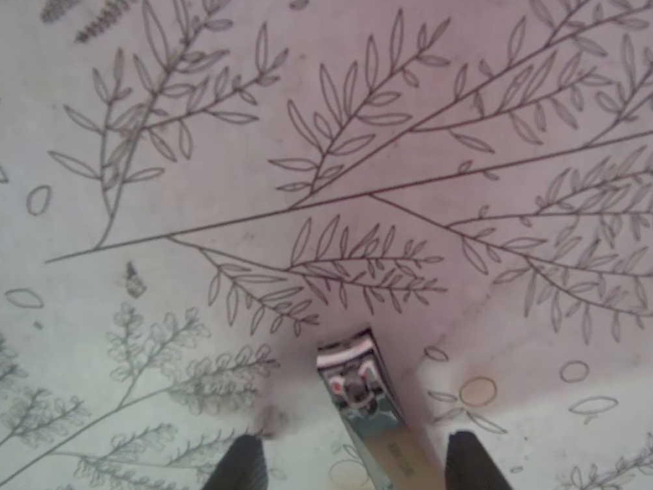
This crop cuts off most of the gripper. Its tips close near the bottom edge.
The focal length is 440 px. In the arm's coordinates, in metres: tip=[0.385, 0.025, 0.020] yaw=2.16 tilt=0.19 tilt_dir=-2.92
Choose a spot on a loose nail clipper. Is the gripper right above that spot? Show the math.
Loose nail clipper: at (377, 434)
Where the gripper would land: (353, 448)
Offset right in the image ≈ 0.005 m
Offset up in the image ≈ 0.004 m
Image right, in the arm's axes = (cos(yaw), sin(yaw)) = (cos(2.16), sin(2.16)) = (-0.556, 0.831)
Image up, in the arm's axes = (-sin(yaw), cos(yaw)) = (-0.831, -0.556)
Move = offset right × image right + offset up × image up = 0.005 × (-0.556, 0.831) + 0.004 × (-0.831, -0.556) = (-0.006, 0.002) m
Goal = tip + move = (0.385, 0.025) + (-0.006, 0.002) = (0.379, 0.027) m
Length of the move = √((-0.006)² + 0.002²) = 0.006 m
Lined up (within 0.02 m)? 0.006 < 0.02, so yes
